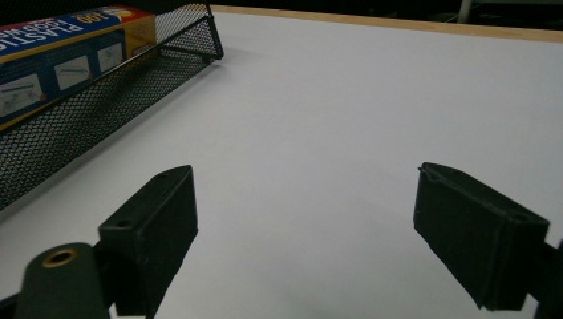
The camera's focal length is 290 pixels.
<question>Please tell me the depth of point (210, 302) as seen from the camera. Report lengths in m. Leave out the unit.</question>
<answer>0.16</answer>
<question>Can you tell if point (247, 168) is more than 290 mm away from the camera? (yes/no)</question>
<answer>No</answer>
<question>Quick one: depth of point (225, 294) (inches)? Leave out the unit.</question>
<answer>6</answer>
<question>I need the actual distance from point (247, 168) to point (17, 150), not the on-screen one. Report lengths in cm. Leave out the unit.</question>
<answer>18</answer>
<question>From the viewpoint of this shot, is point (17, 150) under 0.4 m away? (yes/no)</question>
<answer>Yes</answer>
